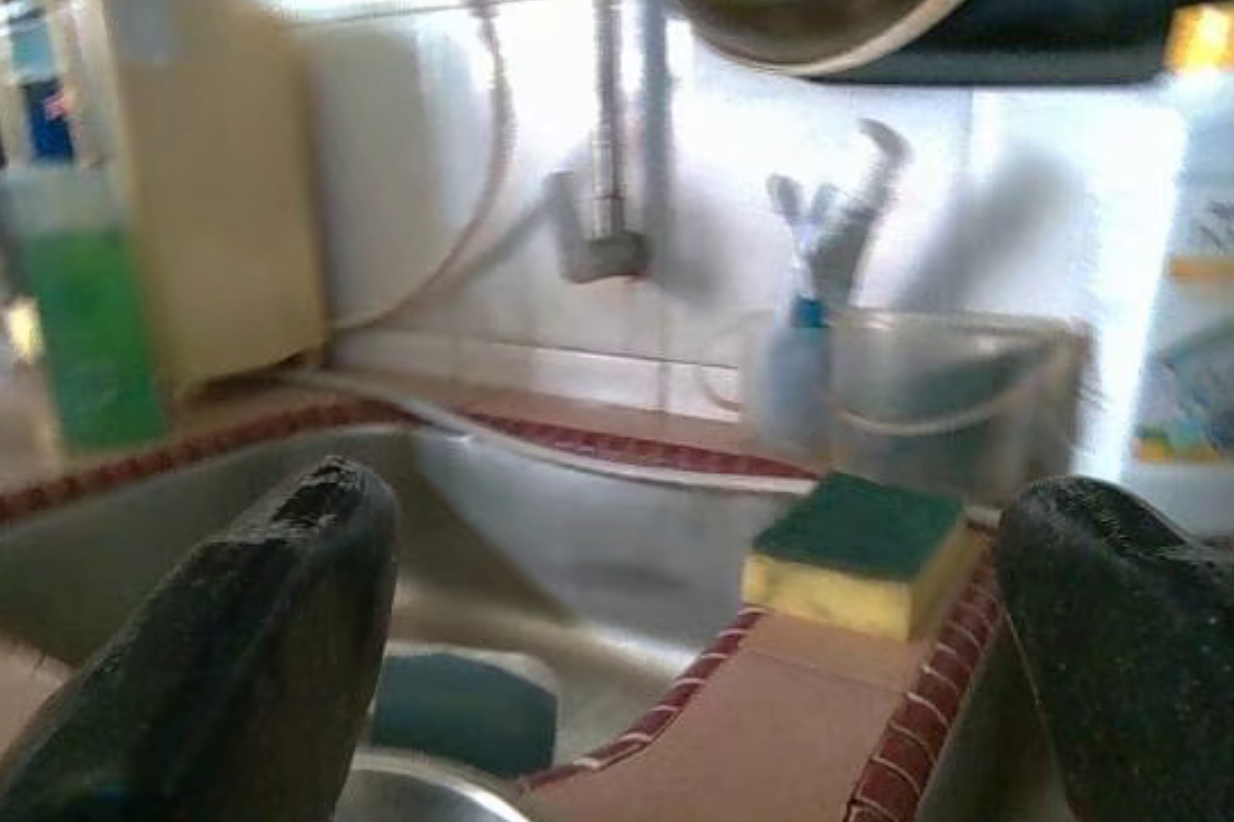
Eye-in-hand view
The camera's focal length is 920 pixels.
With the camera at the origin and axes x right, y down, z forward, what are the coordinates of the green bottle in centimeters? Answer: (-32.1, -12.0, 52.3)
